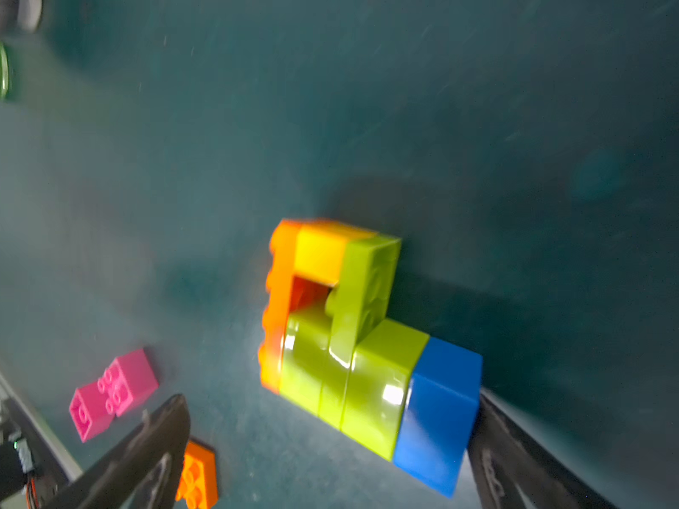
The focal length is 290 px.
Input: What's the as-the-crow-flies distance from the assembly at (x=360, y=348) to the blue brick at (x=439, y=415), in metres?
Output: 0.028 metres
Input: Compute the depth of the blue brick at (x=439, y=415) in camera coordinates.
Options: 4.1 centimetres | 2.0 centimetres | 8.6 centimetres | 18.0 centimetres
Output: 8.6 centimetres
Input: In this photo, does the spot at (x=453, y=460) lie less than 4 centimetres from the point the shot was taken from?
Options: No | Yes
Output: No
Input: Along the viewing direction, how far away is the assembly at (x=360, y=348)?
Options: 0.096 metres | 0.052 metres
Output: 0.096 metres
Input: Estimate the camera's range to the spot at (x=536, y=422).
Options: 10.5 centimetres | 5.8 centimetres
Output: 10.5 centimetres
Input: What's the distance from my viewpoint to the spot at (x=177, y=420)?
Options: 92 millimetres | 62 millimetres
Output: 92 millimetres
